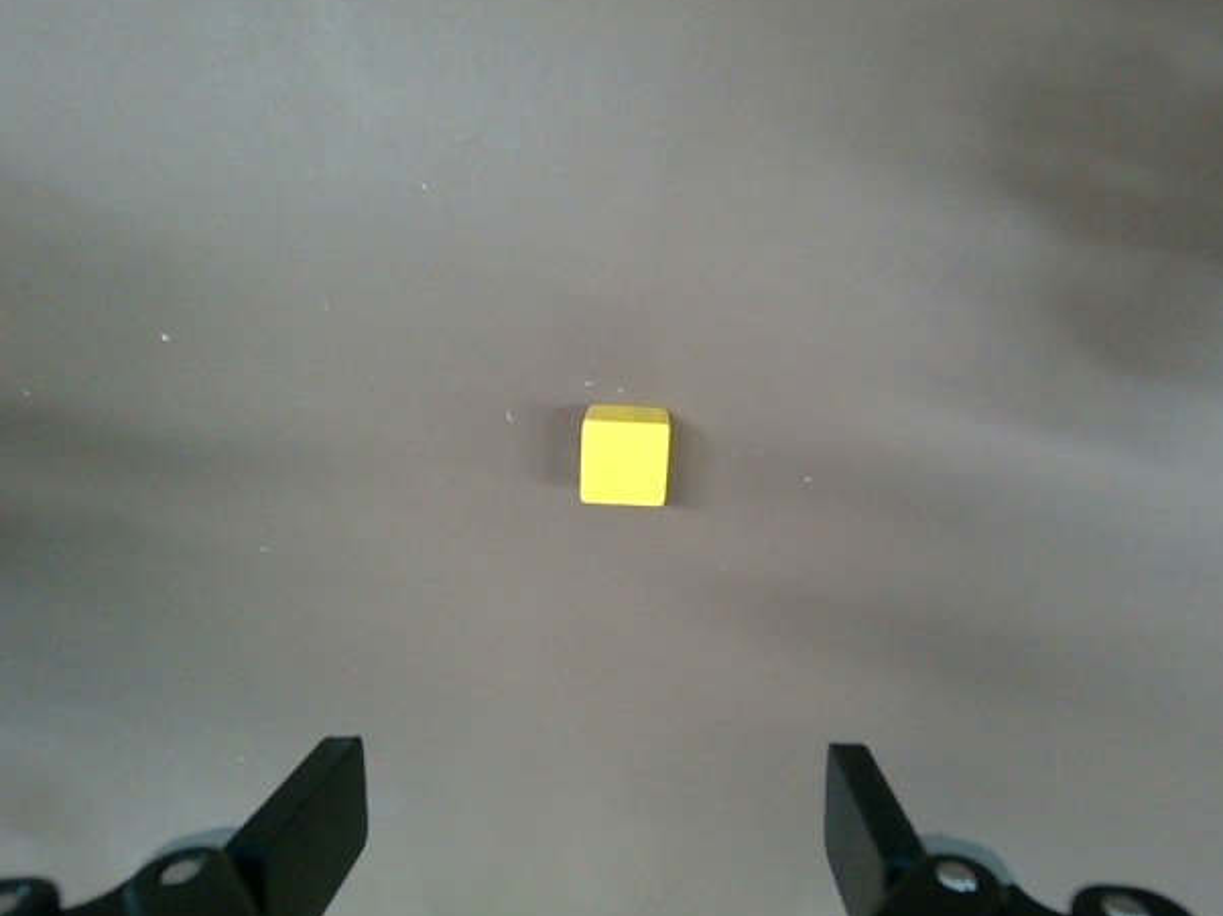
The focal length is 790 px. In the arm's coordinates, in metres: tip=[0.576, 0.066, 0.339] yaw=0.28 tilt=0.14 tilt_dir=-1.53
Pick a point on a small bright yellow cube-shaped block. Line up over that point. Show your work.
Small bright yellow cube-shaped block: pixel (624, 453)
Where the gripper would land: (647, 454)
Gap right in the picture ≈ -0.012 m
Gap up in the picture ≈ 0.000 m
Picture right, in the arm's axes = (cos(yaw), sin(yaw)) = (cos(0.28), sin(0.28)) = (0.961, 0.276)
Picture up, in the arm's axes = (-sin(yaw), cos(yaw)) = (-0.276, 0.961)
Move = gap right × picture right + gap up × picture up = -0.012 × (0.961, 0.276) + 0.000 × (-0.276, 0.961) = (-0.012, -0.003) m
Goal = tip + move = (0.576, 0.066) + (-0.012, -0.003) = (0.564, 0.063) m
Length of the move = √((-0.012)² + (-0.003)²) = 0.012 m
Lined up already (within 0.02 m)? 0.012 < 0.02, so yes
